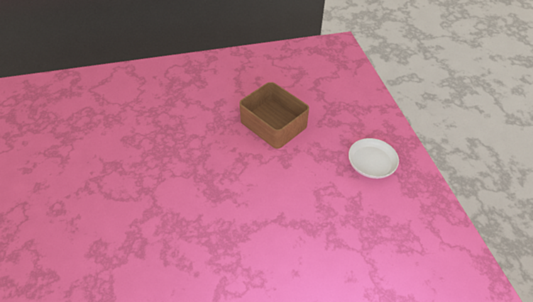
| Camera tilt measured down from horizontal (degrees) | 51 |
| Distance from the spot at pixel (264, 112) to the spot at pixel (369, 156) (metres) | 0.235 |
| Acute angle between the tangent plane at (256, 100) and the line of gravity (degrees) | 0 |
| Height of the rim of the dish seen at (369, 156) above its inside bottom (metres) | 0.013 |
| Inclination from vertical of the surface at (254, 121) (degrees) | 0 |
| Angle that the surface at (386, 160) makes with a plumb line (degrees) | 89 |
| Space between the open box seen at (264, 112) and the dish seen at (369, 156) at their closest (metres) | 0.103 |
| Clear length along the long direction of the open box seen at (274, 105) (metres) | 0.109 |
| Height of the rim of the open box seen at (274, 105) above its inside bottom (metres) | 0.049 |
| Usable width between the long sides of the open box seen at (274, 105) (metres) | 0.090 |
